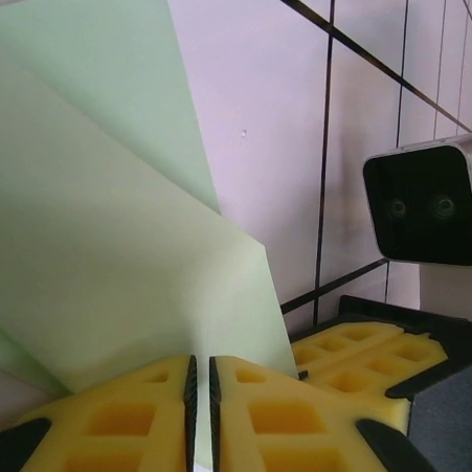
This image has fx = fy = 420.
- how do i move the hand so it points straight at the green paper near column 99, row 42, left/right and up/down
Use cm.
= left: 1.9 / up: 6.8
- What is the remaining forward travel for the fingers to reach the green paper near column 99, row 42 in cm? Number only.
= 1.4
